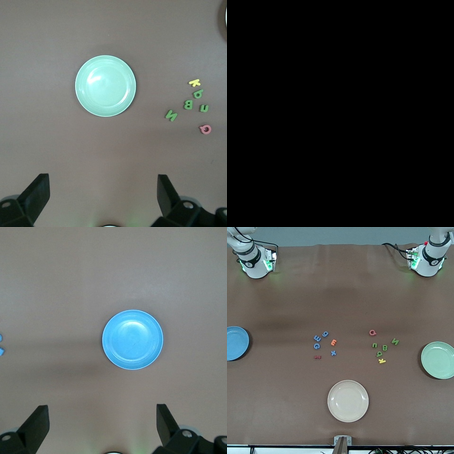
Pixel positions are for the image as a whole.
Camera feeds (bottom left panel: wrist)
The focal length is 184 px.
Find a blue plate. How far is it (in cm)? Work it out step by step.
Position in the image: (132, 340)
Endpoints: (101, 339), (163, 339)
Apparent span = 163 - 101 = 62 px
Actual span ≈ 20.0 cm
Distance = focal length · actual span / apparent span = 184 · 20.0 / 62 = 59.4 cm
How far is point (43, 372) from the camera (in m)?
0.644
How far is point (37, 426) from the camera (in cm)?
12.7
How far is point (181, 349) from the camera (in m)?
0.620
